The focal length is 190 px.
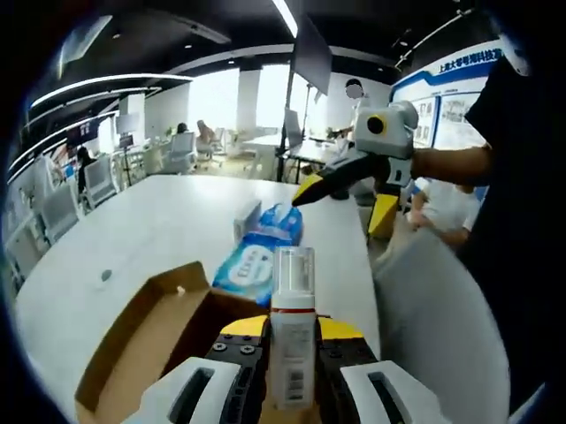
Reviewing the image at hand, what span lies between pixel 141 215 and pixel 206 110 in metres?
4.773

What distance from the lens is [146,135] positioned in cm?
388.4

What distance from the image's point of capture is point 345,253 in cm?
44.4

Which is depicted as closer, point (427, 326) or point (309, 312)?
point (309, 312)

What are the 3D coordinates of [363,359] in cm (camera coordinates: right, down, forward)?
(2.9, 5.2, 6.0)

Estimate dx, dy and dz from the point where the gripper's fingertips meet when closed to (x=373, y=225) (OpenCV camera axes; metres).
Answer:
(0.093, -0.058, 0.072)

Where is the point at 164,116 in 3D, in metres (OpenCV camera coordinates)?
(-3.740, -3.374, 3.661)

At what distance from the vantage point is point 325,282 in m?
0.362

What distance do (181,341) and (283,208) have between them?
1.252 ft

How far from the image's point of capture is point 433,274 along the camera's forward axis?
0.800 feet

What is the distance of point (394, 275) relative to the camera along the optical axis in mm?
331

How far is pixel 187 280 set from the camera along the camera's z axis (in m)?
0.232

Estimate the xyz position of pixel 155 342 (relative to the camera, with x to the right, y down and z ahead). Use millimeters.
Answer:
(-172, 137, 155)

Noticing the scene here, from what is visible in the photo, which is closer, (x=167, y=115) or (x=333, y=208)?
(x=333, y=208)

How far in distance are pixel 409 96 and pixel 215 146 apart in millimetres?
4025

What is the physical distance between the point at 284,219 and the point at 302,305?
34.4 centimetres

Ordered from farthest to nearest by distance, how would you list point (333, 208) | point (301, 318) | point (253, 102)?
point (253, 102)
point (333, 208)
point (301, 318)

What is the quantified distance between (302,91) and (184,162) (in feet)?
9.489

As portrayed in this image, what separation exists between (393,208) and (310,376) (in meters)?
0.196

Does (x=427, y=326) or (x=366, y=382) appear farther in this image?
(x=427, y=326)

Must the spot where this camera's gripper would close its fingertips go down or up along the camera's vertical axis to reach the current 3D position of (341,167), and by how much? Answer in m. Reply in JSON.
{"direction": "up", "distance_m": 0.134}

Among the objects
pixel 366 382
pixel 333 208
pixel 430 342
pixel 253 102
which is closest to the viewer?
pixel 366 382

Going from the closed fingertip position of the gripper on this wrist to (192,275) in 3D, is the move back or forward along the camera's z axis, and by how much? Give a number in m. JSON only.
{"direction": "forward", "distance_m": 0.101}

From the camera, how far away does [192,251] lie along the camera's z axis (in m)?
0.398

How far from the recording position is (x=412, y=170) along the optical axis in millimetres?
225

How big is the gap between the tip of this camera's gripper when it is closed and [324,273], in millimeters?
270

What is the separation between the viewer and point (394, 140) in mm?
180
